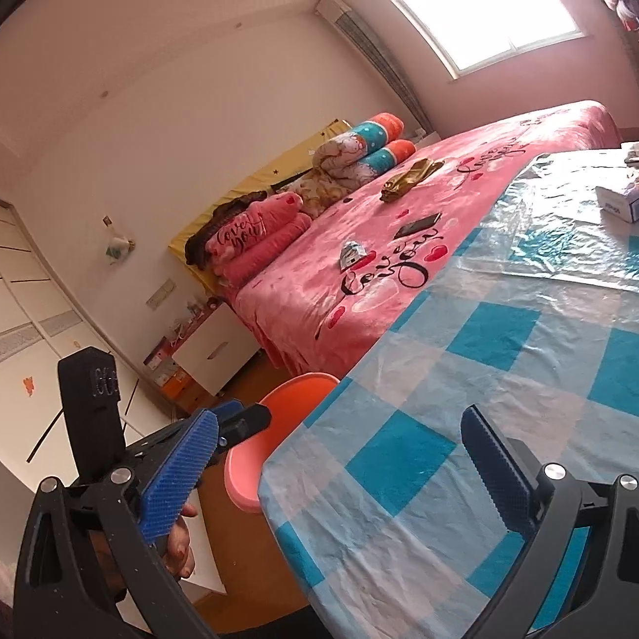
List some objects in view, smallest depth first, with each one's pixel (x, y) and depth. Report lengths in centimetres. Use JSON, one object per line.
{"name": "orange plastic basin", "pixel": [289, 404], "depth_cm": 47.8}
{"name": "pink bed", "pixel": [327, 299], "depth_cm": 73.3}
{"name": "black smartphone", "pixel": [417, 226], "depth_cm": 75.4}
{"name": "brown cloth", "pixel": [400, 185], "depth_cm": 112.2}
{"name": "brown cloth", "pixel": [194, 251], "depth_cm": 165.7}
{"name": "rolled colorful blanket", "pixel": [365, 138], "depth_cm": 179.8}
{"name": "white nightstand", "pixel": [222, 344], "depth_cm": 183.4}
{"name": "rolled colorful blanket", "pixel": [353, 177], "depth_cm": 191.9}

